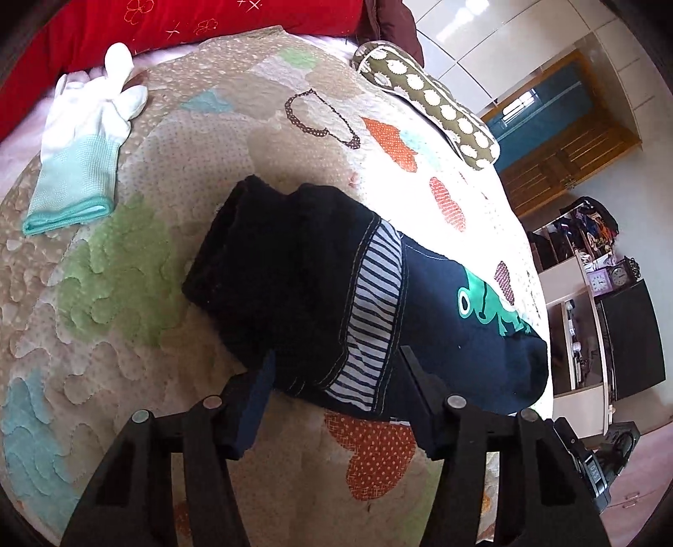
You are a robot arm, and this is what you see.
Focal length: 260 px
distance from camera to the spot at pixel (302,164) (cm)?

Around 21.1 cm.

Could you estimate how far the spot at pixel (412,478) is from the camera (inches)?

Around 5.7 in.

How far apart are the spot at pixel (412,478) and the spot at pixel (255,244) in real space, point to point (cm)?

Around 19.6 cm.

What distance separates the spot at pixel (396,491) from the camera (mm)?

Around 135 mm.

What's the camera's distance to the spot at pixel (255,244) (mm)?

Around 113 mm.

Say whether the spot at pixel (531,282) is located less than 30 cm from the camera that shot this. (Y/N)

N.

